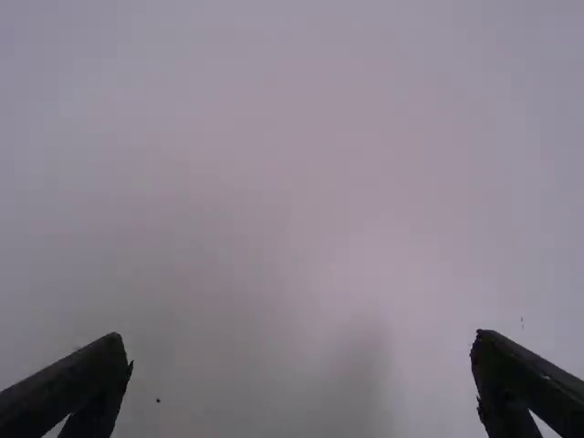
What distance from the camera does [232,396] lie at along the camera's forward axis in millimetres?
131

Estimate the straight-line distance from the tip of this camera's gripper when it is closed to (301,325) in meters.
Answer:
0.046

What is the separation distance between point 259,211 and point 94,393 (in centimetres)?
8.9

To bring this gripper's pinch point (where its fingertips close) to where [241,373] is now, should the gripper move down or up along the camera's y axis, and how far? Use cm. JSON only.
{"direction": "down", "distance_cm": 2.2}

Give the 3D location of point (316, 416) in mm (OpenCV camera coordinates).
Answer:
(6, 73, 132)

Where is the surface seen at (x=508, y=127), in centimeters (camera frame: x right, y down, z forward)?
(10.4, -4.7, 17.6)

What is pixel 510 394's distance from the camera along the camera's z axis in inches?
3.11

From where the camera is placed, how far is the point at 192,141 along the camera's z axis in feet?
0.514

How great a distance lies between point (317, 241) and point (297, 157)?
39 millimetres

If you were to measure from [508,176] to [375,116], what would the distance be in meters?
0.069

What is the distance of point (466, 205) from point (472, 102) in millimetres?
56

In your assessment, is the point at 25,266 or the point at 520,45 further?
the point at 520,45

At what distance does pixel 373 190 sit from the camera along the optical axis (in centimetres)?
15.9

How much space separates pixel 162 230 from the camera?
0.145 metres

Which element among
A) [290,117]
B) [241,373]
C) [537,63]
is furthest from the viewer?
[537,63]

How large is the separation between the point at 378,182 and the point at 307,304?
2.48 inches

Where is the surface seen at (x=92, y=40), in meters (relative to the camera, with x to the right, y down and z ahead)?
(-0.097, -0.085, 0.166)

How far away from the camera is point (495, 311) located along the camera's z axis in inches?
5.90

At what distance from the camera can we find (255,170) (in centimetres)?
15.6

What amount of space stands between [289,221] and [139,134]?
0.076 metres

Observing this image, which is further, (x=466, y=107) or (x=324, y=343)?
(x=466, y=107)

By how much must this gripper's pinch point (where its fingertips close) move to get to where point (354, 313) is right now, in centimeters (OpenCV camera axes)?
(2.2, 0.2, 4.9)

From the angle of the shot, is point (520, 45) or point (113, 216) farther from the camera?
point (520, 45)

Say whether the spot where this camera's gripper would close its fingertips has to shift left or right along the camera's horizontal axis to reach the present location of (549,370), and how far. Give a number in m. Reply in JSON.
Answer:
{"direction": "right", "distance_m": 0.049}

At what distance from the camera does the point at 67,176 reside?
0.147m

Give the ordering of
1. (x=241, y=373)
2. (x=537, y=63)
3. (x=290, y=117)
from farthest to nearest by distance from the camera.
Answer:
(x=537, y=63) > (x=290, y=117) > (x=241, y=373)

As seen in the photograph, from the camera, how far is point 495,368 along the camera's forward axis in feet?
0.276
